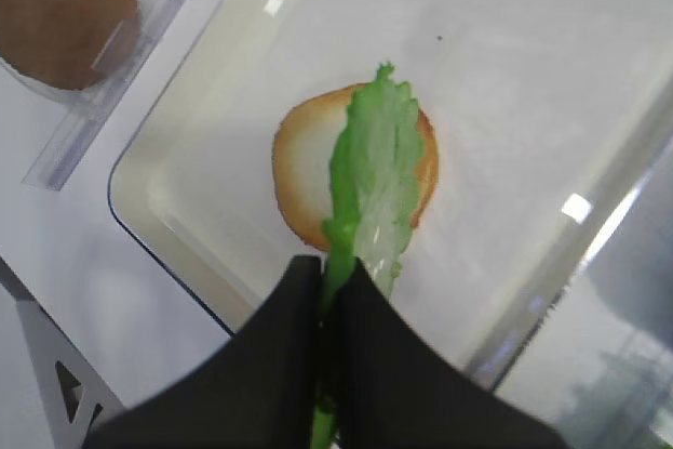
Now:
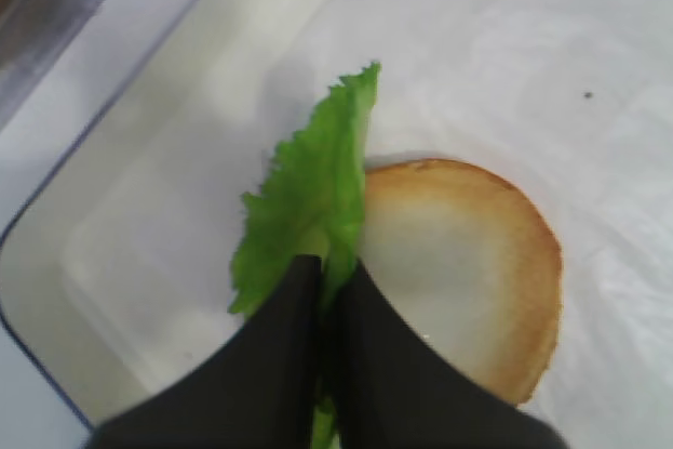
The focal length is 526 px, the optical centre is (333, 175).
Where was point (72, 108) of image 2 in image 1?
[148, 99]
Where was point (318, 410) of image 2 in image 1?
moved
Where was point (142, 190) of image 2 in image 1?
[190, 139]
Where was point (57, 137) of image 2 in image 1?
[139, 118]
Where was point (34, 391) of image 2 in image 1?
[128, 277]
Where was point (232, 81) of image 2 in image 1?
[240, 65]
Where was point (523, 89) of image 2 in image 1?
[406, 39]
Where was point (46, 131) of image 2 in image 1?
[132, 115]
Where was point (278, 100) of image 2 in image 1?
[267, 71]
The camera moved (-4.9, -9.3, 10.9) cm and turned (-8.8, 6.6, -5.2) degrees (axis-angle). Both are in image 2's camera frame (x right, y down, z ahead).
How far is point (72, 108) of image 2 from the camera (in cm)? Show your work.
In image 1: (148, 99)
Lens distortion: small
Corrected for the turn = (148, 99) rotated by (8.8, -6.6, 5.2) degrees = (80, -13)
Parallax in y = -13 - 108 = -121 px
Pixels from centre = -13 - 175 = -188 px
Depth = (focal length * move down - pixels from centre * move ahead) / parallax = (526 * (-9.3) - (-188) * 10.9) / (-121) = (-4891.8 - (-2049.2)) / (-121) = -2842.6 / (-121) = 23.5 cm
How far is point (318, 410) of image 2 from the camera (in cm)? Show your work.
In image 1: it moved, so can't triangulate
Estimated depth ~ 11.3 cm
